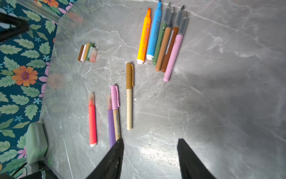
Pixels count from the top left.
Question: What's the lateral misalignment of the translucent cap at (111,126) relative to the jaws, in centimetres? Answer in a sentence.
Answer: I need to move sideways to line up with the translucent cap at (111,126), and the move is 8.4 centimetres to the left.

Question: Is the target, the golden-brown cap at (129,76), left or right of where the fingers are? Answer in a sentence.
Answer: Compared with the jaws, the golden-brown cap at (129,76) is off to the left.

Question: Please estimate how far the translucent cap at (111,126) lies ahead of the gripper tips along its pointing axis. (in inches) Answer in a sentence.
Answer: In the pointing direction, the distance still to close between the jaws and the translucent cap at (111,126) is 4.0 inches.

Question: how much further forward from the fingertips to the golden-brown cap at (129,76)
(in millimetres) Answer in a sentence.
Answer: The along-axis distance from the fingertips to the golden-brown cap at (129,76) works out to 149 millimetres.

